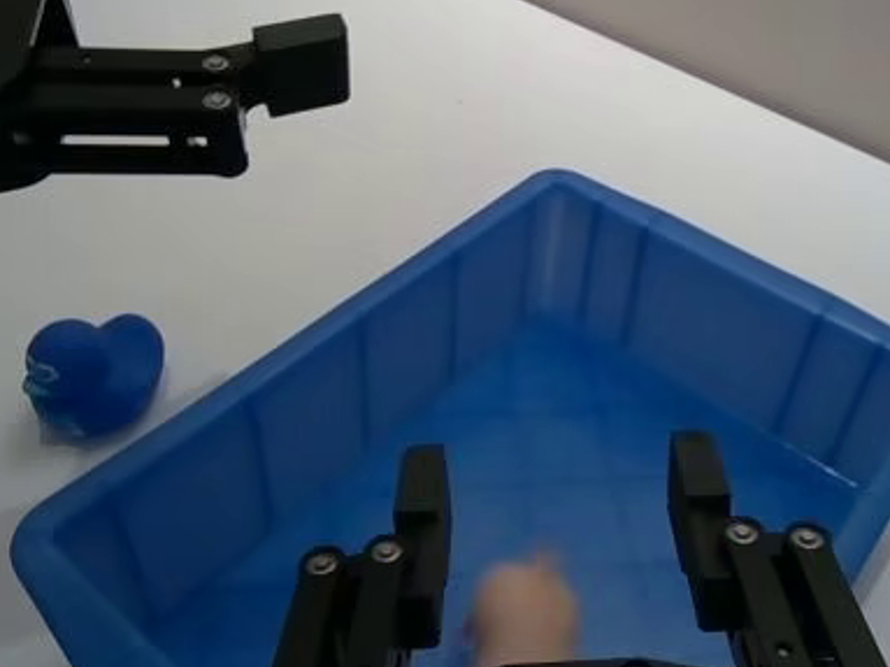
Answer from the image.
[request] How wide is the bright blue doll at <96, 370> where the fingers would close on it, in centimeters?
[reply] 4.8 cm wide.
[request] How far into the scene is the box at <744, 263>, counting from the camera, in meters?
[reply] Approximately 0.347 m.
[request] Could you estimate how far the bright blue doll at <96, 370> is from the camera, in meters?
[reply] Looks like 0.334 m.
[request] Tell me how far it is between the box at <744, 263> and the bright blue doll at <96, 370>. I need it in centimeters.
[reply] roughly 24.4 cm
